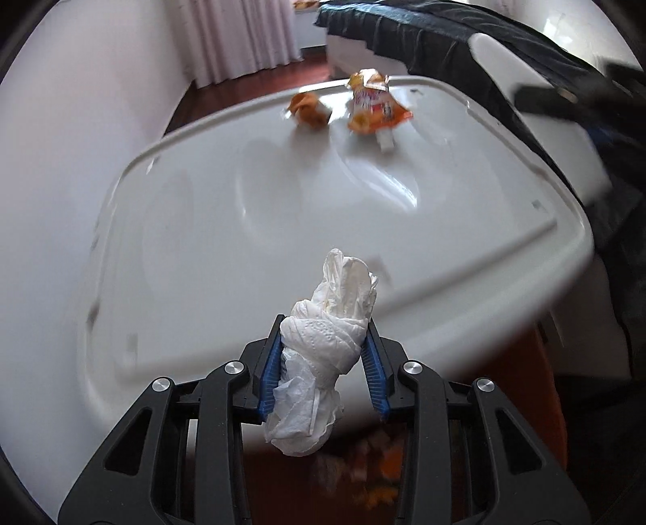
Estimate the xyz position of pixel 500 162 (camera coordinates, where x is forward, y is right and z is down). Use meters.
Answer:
(0.247, 0.230, -0.132)

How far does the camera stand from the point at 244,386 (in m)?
0.071

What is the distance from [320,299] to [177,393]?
68 millimetres

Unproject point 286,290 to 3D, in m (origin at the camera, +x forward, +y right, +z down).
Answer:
(0.185, -0.029, 0.021)

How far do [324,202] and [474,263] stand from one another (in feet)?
0.475

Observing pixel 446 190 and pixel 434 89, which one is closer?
pixel 446 190

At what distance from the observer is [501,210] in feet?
0.684

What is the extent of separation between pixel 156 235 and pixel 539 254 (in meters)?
0.401

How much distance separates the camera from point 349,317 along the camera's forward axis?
0.100 metres

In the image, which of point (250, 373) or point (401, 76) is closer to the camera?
point (250, 373)

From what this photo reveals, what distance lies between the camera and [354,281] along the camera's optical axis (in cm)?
10.7

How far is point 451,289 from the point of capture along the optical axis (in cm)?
17.3

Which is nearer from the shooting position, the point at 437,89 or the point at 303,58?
the point at 437,89

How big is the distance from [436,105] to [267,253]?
14.37 inches

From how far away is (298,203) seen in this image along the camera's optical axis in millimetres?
228

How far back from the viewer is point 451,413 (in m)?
0.062

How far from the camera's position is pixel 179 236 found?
223 millimetres

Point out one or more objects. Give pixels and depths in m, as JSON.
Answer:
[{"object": "white plastic lid", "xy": [242, 242], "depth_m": 0.211}, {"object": "crumpled orange wrapper", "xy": [309, 111], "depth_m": 0.266}, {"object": "orange drink pouch", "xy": [374, 107], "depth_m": 0.255}, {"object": "crumpled white tissue wad", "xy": [327, 335], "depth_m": 0.089}]
